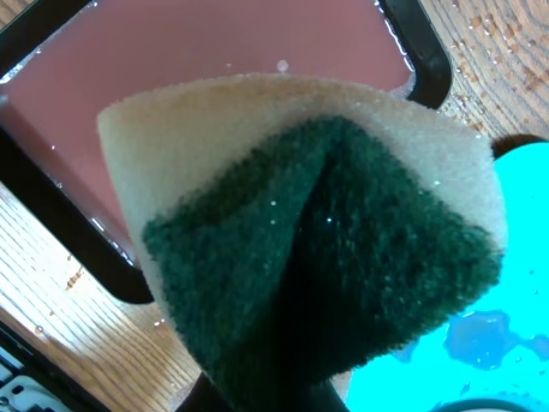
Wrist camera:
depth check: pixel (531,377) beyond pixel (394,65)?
yes
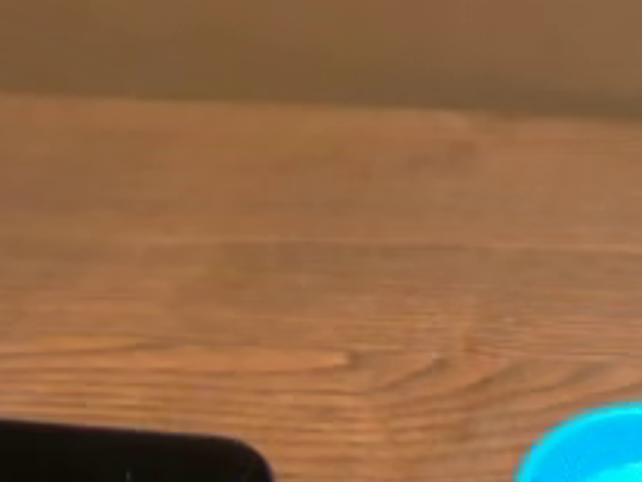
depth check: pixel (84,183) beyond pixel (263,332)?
yes
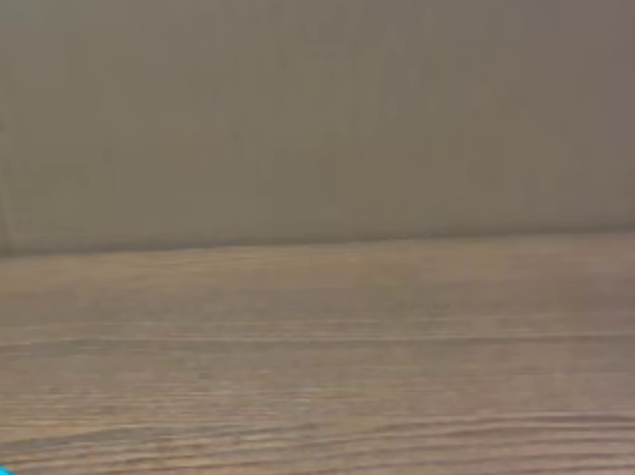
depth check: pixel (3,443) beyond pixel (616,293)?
no
